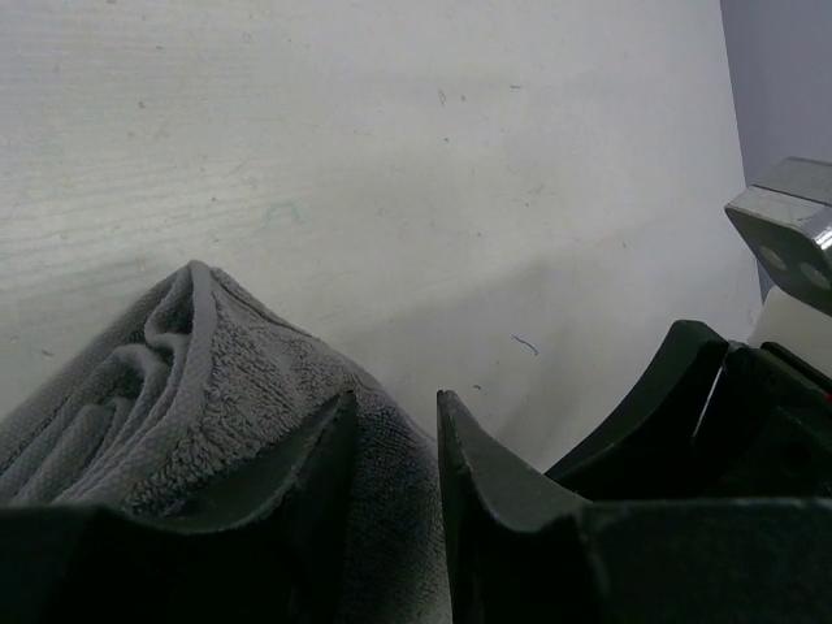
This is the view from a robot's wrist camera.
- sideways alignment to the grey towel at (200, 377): Left: 2 in.
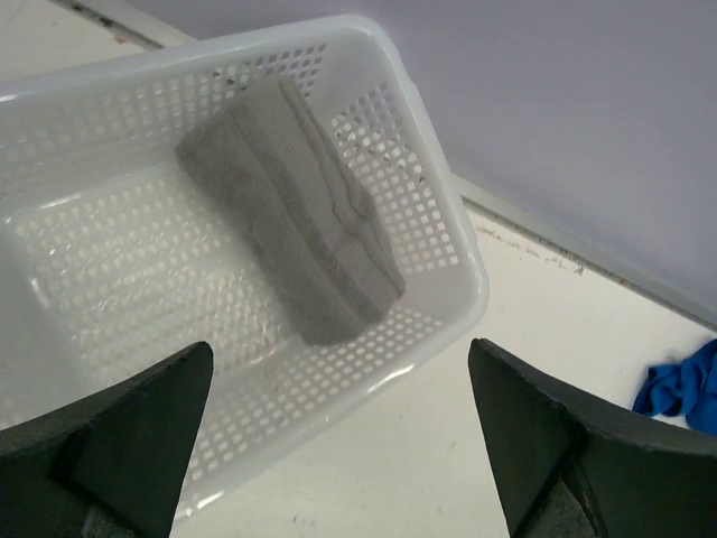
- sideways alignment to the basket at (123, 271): Left: 7 in.
